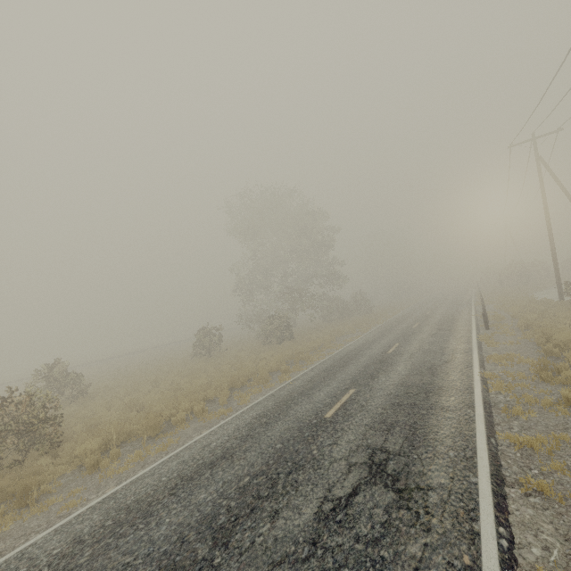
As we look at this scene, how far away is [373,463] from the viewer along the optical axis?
559cm

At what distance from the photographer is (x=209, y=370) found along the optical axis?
19.4m

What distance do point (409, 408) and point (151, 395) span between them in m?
13.2

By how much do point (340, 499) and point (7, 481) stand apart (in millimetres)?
8597

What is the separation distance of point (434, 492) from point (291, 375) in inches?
410

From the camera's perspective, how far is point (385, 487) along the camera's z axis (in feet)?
16.0

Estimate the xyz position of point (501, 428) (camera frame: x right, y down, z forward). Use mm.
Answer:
(4798, 3176, 6332)

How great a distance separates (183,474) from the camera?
6570mm

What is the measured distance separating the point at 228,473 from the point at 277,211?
102 ft

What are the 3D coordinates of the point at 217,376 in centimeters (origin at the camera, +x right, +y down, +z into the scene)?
(-409, 543, 1712)

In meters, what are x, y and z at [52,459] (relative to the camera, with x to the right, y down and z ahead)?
(-8.06, 6.02, 9.86)

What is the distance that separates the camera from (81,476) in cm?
792

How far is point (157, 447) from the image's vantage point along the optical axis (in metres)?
8.54

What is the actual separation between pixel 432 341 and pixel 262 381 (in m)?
9.15

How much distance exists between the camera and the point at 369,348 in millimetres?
16281

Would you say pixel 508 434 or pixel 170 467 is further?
pixel 170 467

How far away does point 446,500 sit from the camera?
173 inches

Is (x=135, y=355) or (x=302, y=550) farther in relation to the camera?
(x=135, y=355)

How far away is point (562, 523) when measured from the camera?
3.89 metres

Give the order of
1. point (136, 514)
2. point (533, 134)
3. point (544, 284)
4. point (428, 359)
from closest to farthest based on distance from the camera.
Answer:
point (136, 514)
point (428, 359)
point (533, 134)
point (544, 284)

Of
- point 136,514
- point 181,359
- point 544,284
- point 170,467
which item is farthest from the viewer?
point 544,284

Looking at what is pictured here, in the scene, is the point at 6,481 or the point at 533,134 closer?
the point at 6,481

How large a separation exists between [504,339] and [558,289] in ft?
35.5
